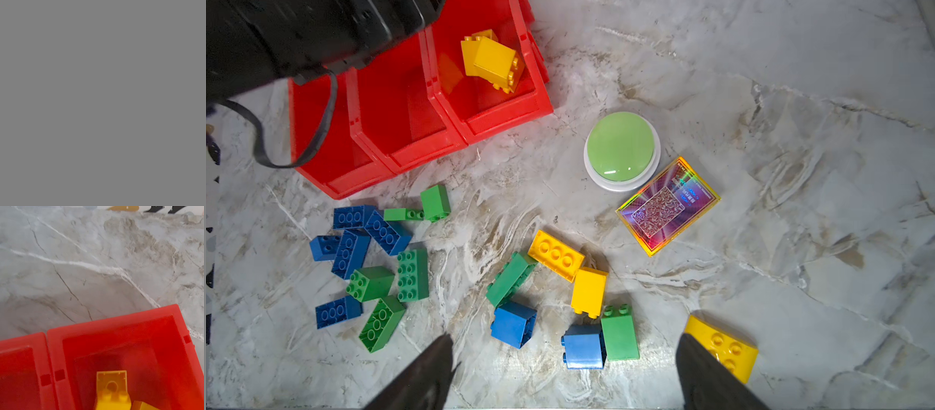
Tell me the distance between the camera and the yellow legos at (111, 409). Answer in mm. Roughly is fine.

Approximately 164 mm

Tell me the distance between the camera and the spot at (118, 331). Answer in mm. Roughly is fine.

Approximately 169 mm

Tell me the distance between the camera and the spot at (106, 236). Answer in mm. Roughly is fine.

Approximately 298 mm

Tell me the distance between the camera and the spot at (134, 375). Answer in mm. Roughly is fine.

Approximately 213 mm

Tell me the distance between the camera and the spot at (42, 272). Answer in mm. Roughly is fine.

Approximately 265 mm

